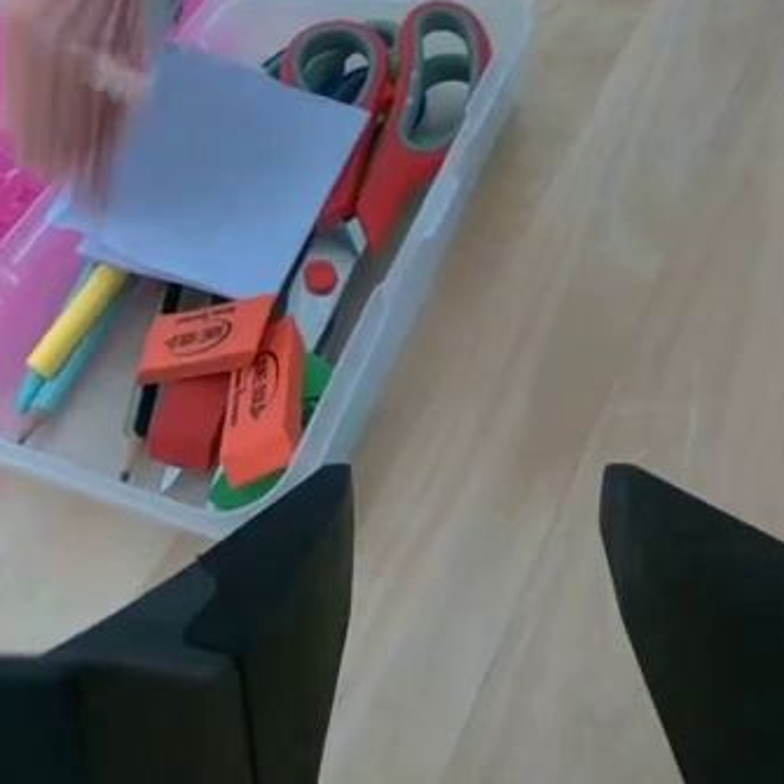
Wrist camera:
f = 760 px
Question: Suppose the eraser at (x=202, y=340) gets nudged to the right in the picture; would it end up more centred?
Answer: Yes

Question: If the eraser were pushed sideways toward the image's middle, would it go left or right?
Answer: Right

